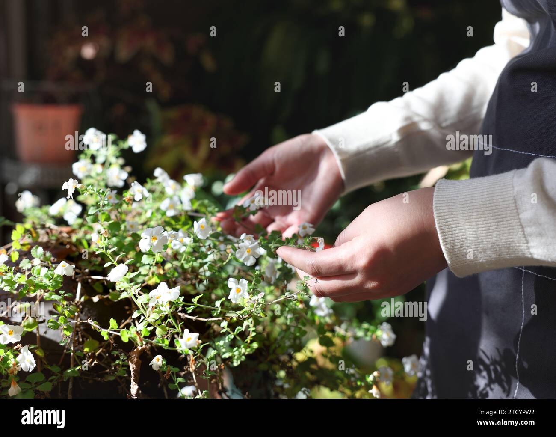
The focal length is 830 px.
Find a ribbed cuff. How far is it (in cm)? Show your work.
Pixel: (480, 224)
Edges: (459, 181), (498, 268)
Size in the image = √((498 - 459)² + (268 - 181)²) = 95 px
Actual size ≈ 7.5 cm
Depth = focal length × actual size / size in the image = 830 × 7.5 / 95 = 65.5 cm
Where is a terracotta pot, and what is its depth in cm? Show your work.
Pixel: (45, 131)
Edges: (16, 140), (80, 122)
Size in the image = √((80 - 16)² + (140 - 122)²) = 66 px
Actual size ≈ 14.2 cm
Depth = focal length × actual size / size in the image = 830 × 14.2 / 66 = 178.6 cm
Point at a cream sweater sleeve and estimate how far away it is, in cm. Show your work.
Pixel: (424, 116)
Edges: (342, 176), (527, 40)
Size in the image = √((527 - 342)² + (176 - 40)²) = 230 px
Actual size ≈ 24.0 cm
Depth = focal length × actual size / size in the image = 830 × 24.0 / 230 = 86.6 cm
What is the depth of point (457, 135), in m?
0.878
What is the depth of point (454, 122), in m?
0.870
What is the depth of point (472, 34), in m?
1.792
